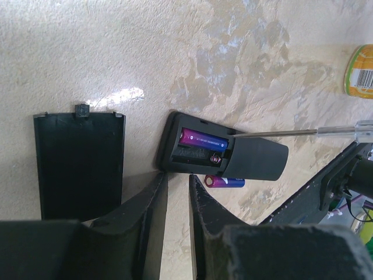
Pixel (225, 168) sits 170 millimeters from the camera.
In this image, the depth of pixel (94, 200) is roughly 118 millimeters.
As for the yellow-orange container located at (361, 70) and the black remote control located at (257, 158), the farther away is the yellow-orange container.
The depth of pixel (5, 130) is 90 millimeters.
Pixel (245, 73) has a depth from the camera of 168 millimeters.
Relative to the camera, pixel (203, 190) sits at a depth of 113 millimeters.
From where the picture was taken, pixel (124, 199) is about 138 millimeters away.
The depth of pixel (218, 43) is 143 millimeters.
